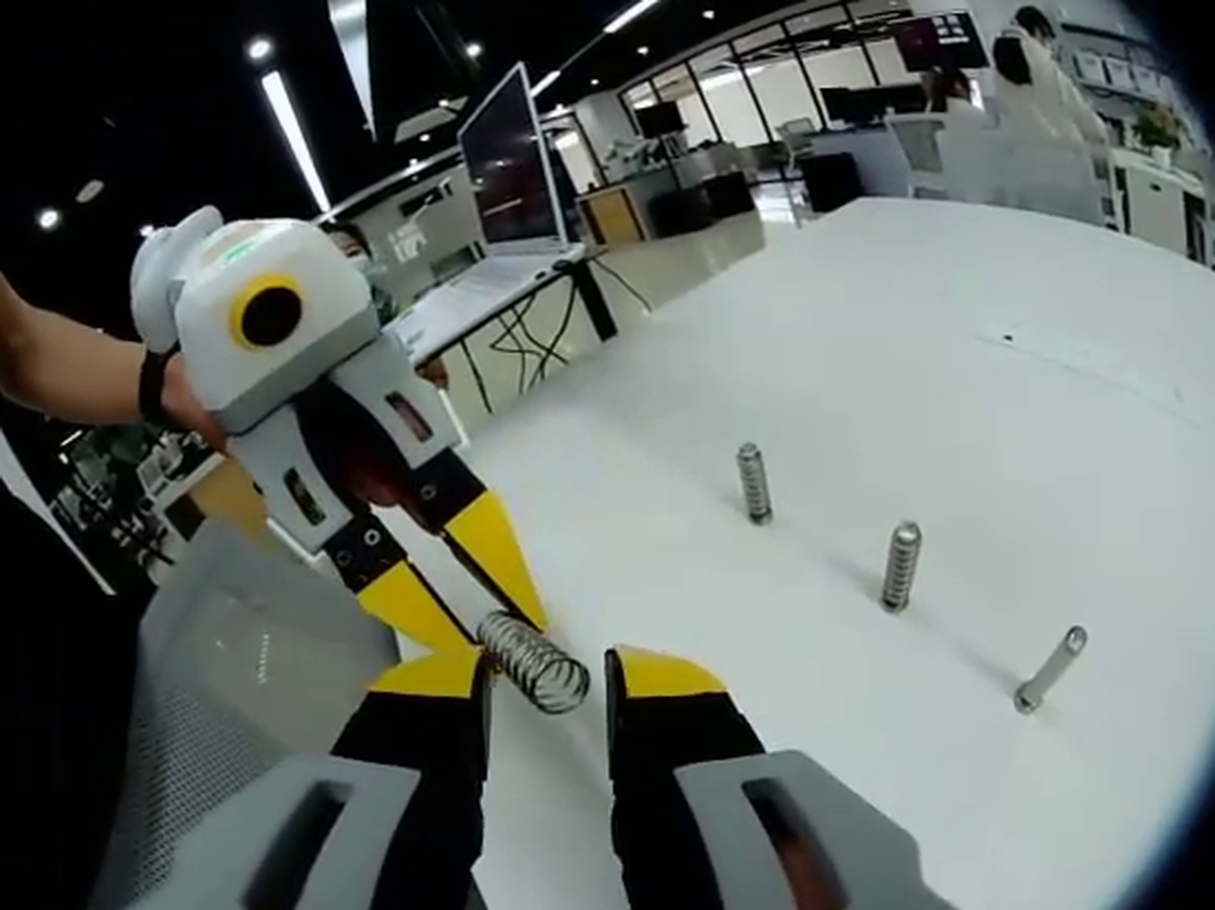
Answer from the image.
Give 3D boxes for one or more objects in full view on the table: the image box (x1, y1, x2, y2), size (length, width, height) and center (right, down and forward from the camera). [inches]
1. metal bolt: [882, 522, 922, 613], [0.6, 0.3, 2.3], [5.8, 2.3, 7.6] in
2. metal bolt: [736, 443, 772, 524], [0.7, 0.2, 2.2], [3.6, 0.9, 11.1] in

